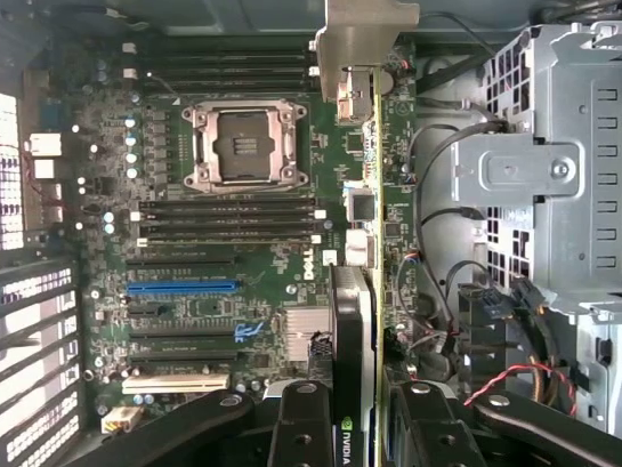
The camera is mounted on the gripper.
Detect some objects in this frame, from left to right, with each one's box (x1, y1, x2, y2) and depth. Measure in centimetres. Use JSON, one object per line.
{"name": "green motherboard", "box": [47, 42, 415, 417], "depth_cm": 37.7}
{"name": "black memory slot", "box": [126, 256, 237, 271], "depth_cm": 37.5}
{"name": "blue expansion slot", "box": [127, 280, 239, 296], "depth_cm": 37.7}
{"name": "black memory slot", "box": [128, 349, 237, 367], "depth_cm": 37.8}
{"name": "black memory slot", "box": [129, 327, 234, 340], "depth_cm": 37.9}
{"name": "black memory slot", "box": [139, 194, 317, 212], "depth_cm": 37.4}
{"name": "black memory slot", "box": [140, 219, 322, 233], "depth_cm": 37.4}
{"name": "black memory slot", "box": [143, 208, 314, 222], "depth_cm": 37.4}
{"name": "black cable", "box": [413, 121, 506, 329], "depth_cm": 31.6}
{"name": "black cable", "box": [415, 54, 491, 95], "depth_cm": 38.9}
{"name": "black cable", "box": [421, 207, 485, 225], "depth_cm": 38.7}

